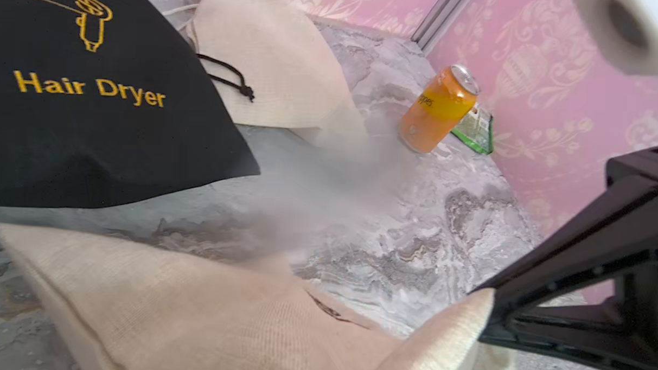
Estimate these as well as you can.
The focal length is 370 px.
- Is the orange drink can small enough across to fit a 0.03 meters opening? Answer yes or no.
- no
